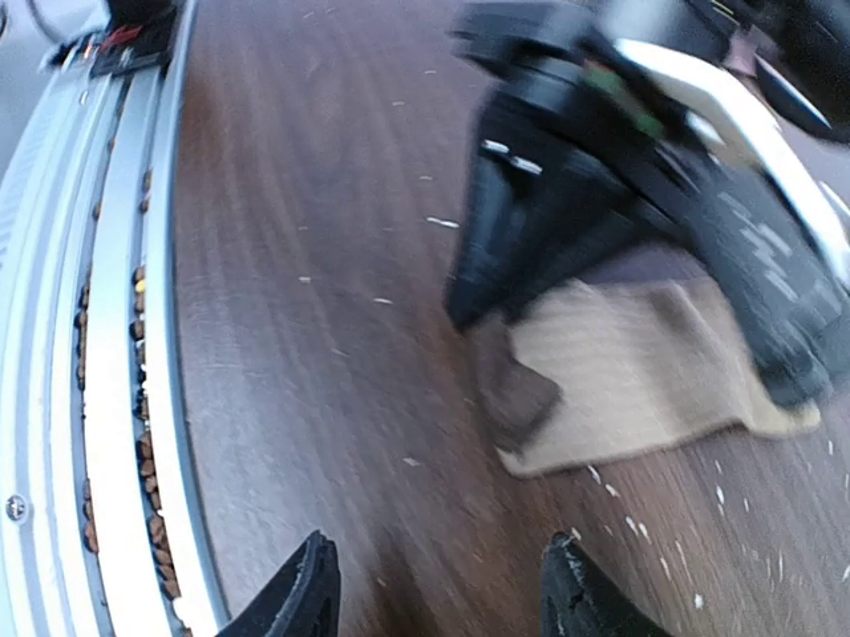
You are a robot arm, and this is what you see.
The tan sock seen at (647, 358) is to the right of the end effector, true? True or false?
Answer: True
How far does the hand need to go straight ahead to be even with the tan sock seen at (647, 358)? Roughly is fine.
Answer: About 93 millimeters, forward only.
